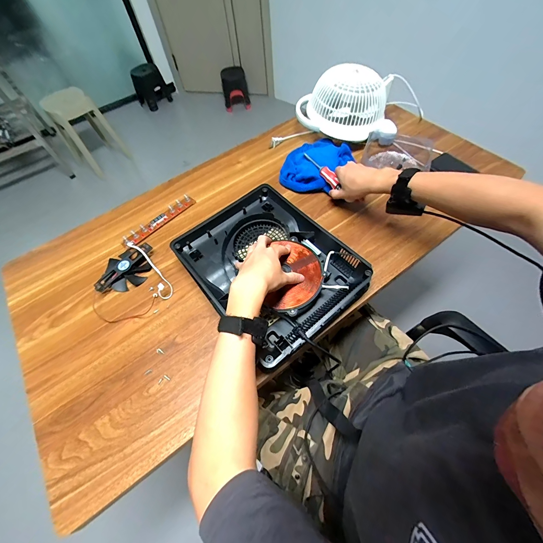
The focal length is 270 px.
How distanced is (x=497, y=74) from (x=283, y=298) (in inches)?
30.12

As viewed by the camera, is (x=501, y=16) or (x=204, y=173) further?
(x=204, y=173)

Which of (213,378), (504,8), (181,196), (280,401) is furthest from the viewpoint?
(181,196)

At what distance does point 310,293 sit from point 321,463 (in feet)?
1.09

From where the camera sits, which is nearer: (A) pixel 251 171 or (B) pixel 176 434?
(B) pixel 176 434

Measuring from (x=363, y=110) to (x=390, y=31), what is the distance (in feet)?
0.58

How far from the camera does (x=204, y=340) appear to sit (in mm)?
519

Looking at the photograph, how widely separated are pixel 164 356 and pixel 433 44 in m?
0.82

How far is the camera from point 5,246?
72.18 inches

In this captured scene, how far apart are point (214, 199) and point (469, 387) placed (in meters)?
0.64

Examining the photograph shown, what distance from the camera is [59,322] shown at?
0.56 meters

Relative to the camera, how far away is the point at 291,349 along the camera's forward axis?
0.45 metres

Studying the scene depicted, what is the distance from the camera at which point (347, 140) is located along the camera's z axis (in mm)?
747

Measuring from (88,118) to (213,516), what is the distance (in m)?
2.52

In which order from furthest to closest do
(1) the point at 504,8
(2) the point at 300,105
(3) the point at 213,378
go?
(2) the point at 300,105 → (1) the point at 504,8 → (3) the point at 213,378

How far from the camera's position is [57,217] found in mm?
2056

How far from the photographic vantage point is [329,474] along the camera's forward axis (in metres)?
0.51

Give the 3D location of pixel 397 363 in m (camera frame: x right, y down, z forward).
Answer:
(0.286, 0.209, 0.607)

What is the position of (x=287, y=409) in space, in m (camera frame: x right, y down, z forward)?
(0.036, 0.306, 0.595)

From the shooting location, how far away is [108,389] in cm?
48.7

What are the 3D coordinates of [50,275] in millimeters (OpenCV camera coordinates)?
(-522, 10, 633)

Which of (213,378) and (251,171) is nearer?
(213,378)

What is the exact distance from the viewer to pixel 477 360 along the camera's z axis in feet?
1.12
